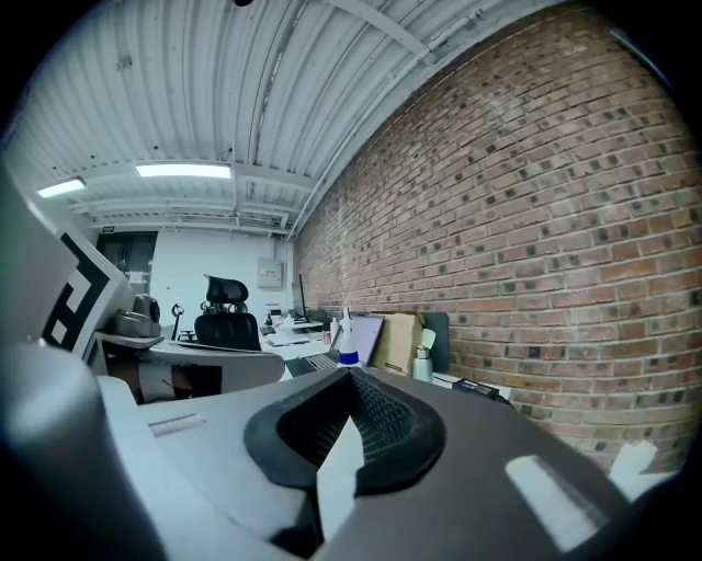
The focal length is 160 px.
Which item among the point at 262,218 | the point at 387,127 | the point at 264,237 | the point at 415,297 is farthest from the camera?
the point at 264,237

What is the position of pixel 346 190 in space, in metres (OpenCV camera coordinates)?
(-0.062, -0.880, 1.496)

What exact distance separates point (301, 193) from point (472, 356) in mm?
2726

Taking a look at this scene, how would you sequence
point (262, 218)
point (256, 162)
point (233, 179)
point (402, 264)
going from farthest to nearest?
point (262, 218) → point (256, 162) → point (233, 179) → point (402, 264)

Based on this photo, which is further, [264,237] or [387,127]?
[264,237]

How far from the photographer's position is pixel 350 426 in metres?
0.321

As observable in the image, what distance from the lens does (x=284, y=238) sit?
3226 mm

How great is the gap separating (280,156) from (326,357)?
217.4 centimetres

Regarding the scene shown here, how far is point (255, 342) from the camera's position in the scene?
0.917 m

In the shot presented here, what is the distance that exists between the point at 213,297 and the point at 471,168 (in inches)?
52.69

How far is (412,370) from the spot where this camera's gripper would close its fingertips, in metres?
0.563

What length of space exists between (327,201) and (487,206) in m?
1.716

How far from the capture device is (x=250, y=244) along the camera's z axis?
2897 millimetres

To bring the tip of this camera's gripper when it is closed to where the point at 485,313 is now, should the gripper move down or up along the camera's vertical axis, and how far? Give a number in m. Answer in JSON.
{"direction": "down", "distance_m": 0.076}

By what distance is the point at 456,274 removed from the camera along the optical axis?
64.1 cm

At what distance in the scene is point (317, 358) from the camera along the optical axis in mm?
788

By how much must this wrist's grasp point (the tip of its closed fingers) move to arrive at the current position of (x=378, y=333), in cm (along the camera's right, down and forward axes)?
(11.7, 16.9, 55.8)

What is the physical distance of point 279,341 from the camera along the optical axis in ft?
3.790

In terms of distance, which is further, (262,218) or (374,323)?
(262,218)

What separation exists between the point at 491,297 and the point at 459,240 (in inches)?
10.76

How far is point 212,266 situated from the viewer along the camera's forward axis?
98.84 inches

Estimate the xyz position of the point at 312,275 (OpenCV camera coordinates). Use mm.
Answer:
(-541, -63, 2181)

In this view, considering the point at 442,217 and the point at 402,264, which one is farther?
the point at 402,264

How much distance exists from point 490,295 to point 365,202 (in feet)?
3.456

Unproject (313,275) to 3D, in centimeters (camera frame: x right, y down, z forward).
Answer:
(-51.5, -6.2, 213.6)

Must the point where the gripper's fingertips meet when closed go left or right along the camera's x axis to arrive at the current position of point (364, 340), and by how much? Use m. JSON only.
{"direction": "right", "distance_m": 0.061}

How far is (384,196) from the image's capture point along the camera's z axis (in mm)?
1046
